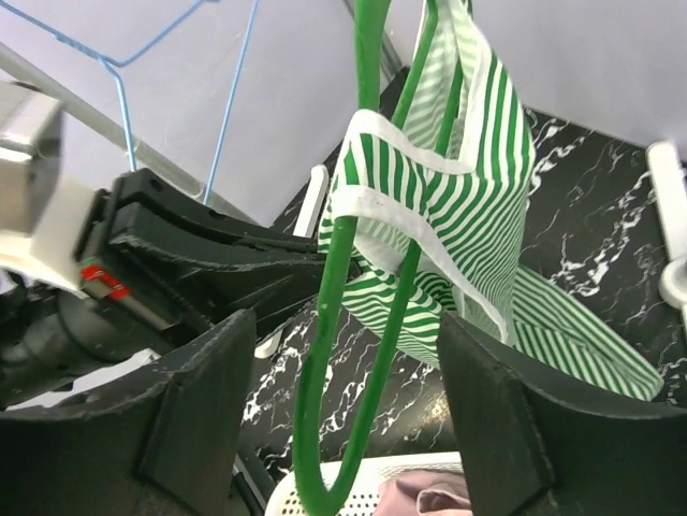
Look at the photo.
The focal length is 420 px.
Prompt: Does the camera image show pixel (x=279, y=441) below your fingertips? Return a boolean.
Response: true

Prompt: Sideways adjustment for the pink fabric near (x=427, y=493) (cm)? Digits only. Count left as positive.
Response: -8.9

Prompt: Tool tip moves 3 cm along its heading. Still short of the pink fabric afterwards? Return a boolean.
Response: false

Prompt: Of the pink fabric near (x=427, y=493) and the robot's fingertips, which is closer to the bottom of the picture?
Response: the pink fabric near (x=427, y=493)

